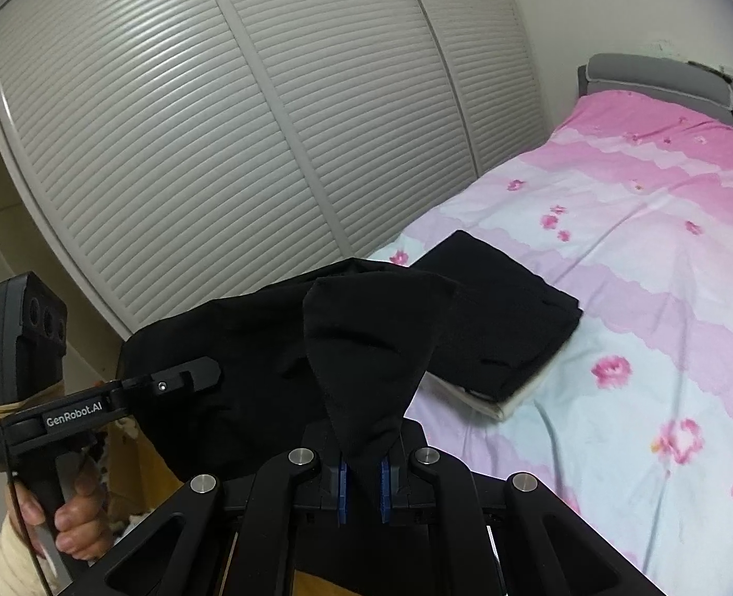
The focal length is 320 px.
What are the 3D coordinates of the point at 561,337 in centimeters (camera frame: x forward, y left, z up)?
(41.9, -29.5, -5.7)

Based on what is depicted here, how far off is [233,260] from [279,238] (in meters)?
0.194

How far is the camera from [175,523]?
0.048 metres

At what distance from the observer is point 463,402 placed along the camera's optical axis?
1.542 feet

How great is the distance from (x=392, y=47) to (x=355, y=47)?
0.194m

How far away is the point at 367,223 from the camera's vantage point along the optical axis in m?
1.394

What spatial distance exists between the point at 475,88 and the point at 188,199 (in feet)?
4.988

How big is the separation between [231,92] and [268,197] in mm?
423

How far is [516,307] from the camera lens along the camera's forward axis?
17.90 inches

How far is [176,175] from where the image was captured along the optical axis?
0.873 meters

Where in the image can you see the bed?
[643, 313]

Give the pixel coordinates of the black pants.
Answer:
(356, 344)

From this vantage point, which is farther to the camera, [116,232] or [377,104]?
[377,104]

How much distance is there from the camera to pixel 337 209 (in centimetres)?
128.8

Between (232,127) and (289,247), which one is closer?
(232,127)

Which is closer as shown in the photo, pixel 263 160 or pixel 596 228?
pixel 596 228

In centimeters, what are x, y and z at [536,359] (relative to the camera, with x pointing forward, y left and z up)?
(40.3, -24.0, -8.5)

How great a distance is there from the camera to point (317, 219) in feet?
4.059

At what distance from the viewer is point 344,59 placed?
1023mm
